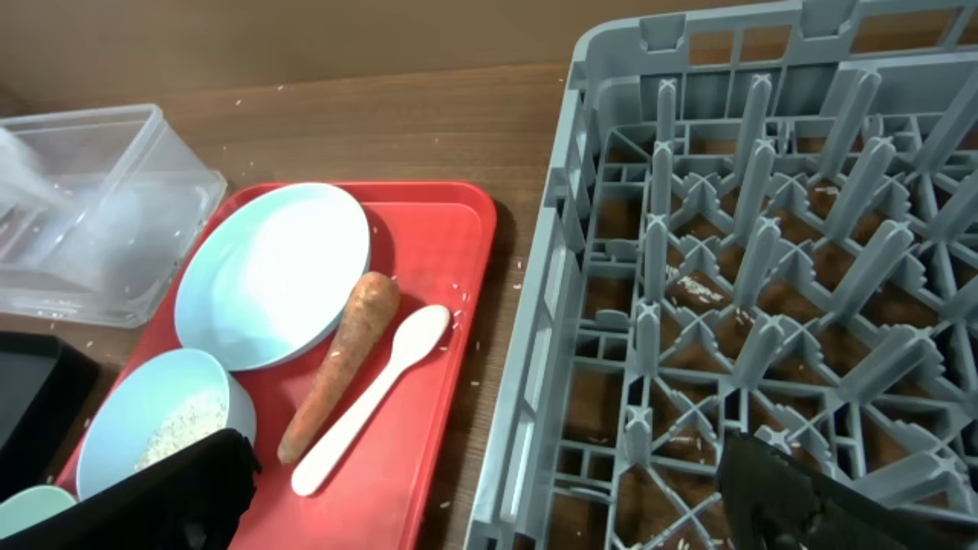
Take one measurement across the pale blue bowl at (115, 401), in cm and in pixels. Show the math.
Physical span ≈ 12.1 cm
Edges: (84, 439), (241, 388)
Span in pixels = √((241 - 84)² + (439 - 388)²) = 165 px
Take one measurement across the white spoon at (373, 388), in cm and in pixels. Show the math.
Physical span ≈ 15.6 cm
Edges: (294, 487), (441, 306)
Span in pixels = √((441 - 294)² + (487 - 306)²) = 233 px
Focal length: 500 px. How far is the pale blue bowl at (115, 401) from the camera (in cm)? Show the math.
Depth = focal length × physical span / span in pixels = 500 × 12.1 / 165 = 36.7 cm
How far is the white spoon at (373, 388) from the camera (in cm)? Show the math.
Depth = focal length × physical span / span in pixels = 500 × 15.6 / 233 = 33.5 cm
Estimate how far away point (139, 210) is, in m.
0.446
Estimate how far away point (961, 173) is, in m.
0.309
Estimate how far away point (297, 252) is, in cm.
44.5
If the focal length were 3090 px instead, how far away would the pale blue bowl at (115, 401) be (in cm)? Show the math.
Depth = focal length × physical span / span in pixels = 3090 × 12.1 / 165 = 226.6 cm
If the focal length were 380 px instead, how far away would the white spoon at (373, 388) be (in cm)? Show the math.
Depth = focal length × physical span / span in pixels = 380 × 15.6 / 233 = 25.4 cm
